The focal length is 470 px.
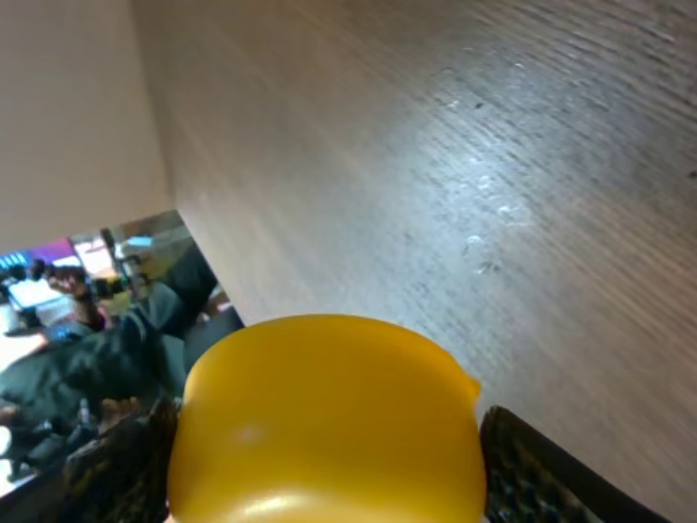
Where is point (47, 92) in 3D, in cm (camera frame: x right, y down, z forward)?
(-29.3, -16.4, 44.7)

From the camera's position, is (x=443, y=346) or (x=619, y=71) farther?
(x=443, y=346)

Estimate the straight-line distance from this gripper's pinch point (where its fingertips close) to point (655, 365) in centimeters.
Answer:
8.1

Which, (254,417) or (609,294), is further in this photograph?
(609,294)

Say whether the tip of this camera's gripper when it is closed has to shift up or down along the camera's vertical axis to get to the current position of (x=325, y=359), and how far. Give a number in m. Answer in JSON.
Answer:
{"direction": "up", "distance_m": 0.017}

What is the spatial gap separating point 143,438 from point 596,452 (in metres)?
0.13

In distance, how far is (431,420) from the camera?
8.1 centimetres

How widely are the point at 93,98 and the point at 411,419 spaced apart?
523 mm

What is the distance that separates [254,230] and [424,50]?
0.26 meters

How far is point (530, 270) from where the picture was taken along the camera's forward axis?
0.459 feet

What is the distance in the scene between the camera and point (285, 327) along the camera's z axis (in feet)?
0.29

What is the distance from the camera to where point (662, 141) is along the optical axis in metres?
0.10

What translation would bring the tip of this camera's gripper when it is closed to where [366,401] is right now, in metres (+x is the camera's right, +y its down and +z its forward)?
(0.006, -0.011, -0.016)

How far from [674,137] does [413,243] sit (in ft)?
0.34

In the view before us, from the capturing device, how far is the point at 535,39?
0.375 feet

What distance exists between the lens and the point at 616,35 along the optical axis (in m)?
0.10

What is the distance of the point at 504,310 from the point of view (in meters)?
0.16

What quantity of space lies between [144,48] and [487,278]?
46.1 centimetres

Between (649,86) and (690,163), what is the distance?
1.7cm

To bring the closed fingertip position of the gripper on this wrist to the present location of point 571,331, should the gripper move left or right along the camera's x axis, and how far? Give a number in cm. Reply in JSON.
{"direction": "right", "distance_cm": 6.6}

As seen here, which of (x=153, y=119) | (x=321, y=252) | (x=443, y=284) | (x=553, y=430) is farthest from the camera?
(x=153, y=119)

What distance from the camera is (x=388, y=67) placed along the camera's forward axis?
16.6cm

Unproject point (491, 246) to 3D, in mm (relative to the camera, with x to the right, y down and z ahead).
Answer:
(45, -5, 151)

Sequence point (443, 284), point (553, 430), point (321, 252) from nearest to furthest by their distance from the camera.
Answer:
point (553, 430), point (443, 284), point (321, 252)

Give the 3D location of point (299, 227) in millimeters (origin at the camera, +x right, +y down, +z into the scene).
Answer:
(-30, -21, 293)

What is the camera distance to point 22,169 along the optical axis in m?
0.49

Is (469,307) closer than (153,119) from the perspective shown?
Yes
